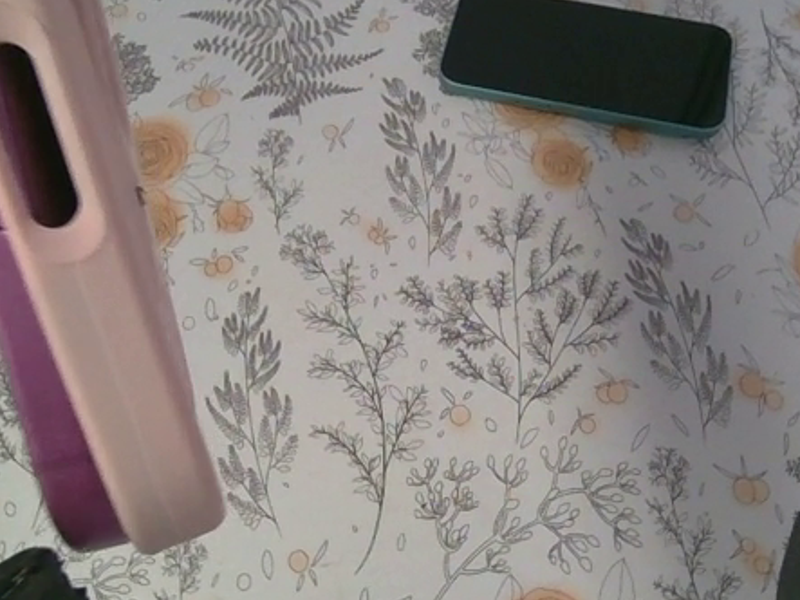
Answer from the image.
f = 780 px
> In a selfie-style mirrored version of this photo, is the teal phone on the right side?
no
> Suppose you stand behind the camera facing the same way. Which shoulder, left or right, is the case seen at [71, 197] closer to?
left
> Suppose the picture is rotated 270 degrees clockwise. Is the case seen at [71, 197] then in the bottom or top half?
bottom
